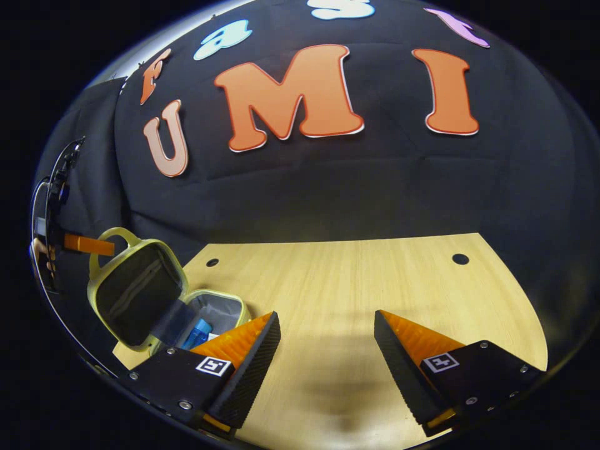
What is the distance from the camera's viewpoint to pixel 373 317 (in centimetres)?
37.6

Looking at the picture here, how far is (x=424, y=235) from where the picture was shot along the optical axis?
568mm

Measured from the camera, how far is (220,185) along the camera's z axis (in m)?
0.62

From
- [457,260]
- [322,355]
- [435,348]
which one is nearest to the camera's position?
[435,348]

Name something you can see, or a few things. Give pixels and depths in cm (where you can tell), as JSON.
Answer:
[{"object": "small pale-yellow suitcase", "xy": [132, 290]}, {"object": "light wooden table", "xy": [357, 281], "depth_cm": 49.1}]

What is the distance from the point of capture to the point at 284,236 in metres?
0.70

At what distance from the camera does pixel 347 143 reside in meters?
0.46

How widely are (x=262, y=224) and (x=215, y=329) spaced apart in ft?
1.36

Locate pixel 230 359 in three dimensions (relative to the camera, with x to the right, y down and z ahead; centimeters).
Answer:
(-4.1, 8.2, 8.2)

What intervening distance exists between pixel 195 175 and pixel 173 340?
583 mm

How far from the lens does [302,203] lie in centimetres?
60.1

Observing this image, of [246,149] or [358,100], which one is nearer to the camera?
[358,100]

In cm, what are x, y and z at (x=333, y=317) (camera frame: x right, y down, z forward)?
(7.1, 23.8, 40.5)

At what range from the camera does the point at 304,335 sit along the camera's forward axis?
1.238 feet

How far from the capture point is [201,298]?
0.49 m

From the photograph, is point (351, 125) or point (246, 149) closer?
point (351, 125)

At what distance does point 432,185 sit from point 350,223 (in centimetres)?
28.5

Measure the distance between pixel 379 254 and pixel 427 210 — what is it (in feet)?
0.70
